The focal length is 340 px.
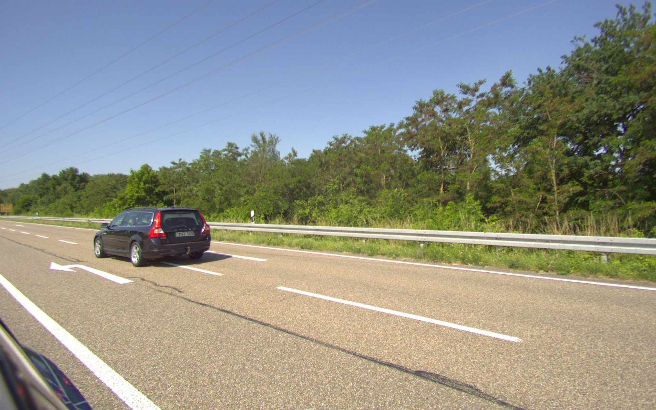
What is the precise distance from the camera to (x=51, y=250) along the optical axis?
13190 millimetres

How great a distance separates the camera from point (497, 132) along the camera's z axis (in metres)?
18.8

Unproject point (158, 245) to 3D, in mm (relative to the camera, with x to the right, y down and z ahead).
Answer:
(-3965, 970, 8190)

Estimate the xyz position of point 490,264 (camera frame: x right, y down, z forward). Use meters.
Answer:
(3.93, 1.40, 8.03)

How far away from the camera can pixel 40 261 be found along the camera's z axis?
393 inches

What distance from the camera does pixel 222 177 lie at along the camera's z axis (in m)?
32.1

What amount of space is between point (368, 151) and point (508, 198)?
413 inches

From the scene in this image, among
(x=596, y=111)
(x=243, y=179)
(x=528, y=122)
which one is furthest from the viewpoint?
(x=243, y=179)

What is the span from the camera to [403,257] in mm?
9360

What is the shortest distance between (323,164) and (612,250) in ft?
65.1

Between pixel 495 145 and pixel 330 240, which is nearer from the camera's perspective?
pixel 330 240

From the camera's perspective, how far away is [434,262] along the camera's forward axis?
862cm

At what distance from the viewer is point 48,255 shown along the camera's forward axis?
11.6 m

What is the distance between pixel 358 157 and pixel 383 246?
1151 cm

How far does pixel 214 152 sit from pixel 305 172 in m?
13.9

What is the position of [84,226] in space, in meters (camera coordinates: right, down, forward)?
(-20.59, 1.91, 29.39)

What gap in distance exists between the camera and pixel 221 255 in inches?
316

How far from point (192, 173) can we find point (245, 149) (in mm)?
7777

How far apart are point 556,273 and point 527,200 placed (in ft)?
30.2

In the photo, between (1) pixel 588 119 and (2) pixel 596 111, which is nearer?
(2) pixel 596 111

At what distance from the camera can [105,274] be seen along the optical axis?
778 centimetres

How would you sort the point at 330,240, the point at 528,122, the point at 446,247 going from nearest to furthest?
the point at 446,247 < the point at 330,240 < the point at 528,122

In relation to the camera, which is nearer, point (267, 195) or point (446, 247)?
point (446, 247)
